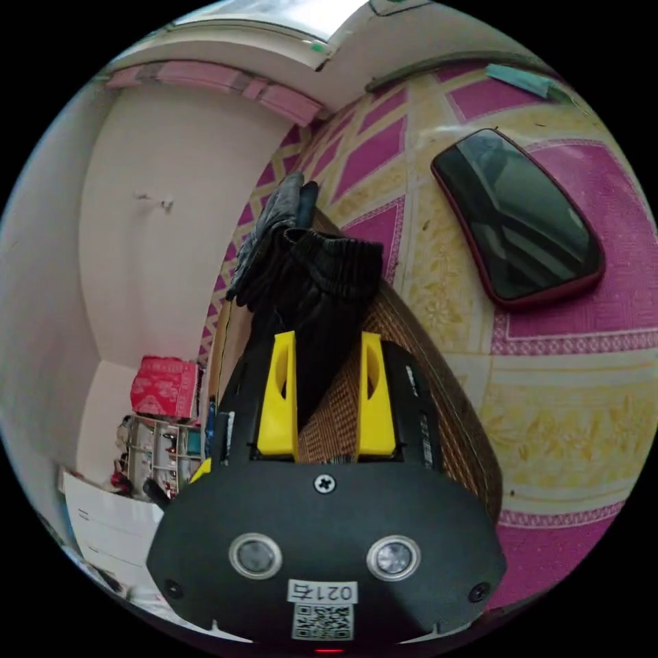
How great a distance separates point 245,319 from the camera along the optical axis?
91.6 cm

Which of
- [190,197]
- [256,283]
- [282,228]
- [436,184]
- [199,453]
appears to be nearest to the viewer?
[436,184]

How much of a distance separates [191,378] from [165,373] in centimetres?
51.3

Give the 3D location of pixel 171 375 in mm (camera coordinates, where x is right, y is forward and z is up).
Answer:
(-2803, 2717, -701)

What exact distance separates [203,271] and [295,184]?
2.265 meters

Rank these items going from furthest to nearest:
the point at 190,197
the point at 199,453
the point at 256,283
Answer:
1. the point at 199,453
2. the point at 190,197
3. the point at 256,283

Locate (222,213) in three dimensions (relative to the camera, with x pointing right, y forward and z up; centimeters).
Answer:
(-119.9, 171.1, 133.0)

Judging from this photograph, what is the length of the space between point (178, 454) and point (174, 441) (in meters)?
0.227

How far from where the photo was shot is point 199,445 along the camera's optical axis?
2.618m

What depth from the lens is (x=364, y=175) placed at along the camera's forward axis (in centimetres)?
34.6

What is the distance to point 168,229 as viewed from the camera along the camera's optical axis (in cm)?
160.8

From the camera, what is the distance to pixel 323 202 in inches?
18.52

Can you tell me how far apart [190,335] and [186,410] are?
125.6 centimetres

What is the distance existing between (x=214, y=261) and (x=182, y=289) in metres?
0.653

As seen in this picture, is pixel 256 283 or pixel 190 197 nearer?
pixel 256 283

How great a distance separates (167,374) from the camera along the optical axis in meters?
2.684

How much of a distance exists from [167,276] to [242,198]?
142.1 centimetres

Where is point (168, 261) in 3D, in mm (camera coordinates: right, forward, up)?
(-2051, 1846, 921)

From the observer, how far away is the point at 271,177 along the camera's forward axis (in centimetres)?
157.7

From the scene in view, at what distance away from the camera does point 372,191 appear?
30.5 centimetres

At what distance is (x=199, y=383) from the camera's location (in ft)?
9.732

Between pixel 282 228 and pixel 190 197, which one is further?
pixel 190 197

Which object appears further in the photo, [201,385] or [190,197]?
[201,385]
